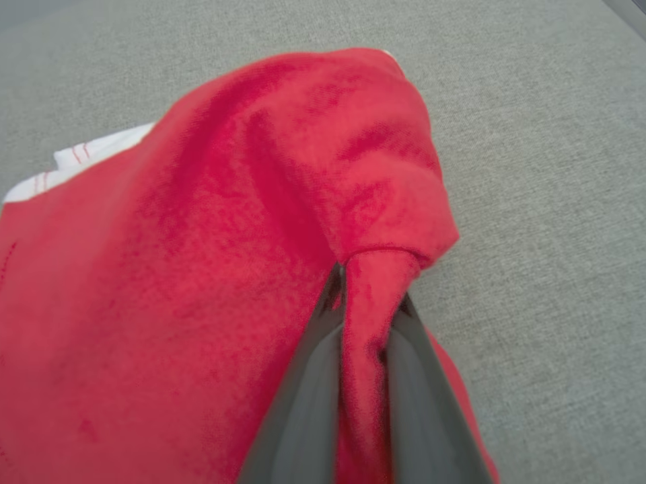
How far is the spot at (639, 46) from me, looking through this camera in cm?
17.3 cm
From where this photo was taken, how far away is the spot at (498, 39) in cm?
18.5 cm
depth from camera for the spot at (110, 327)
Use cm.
13.4 cm
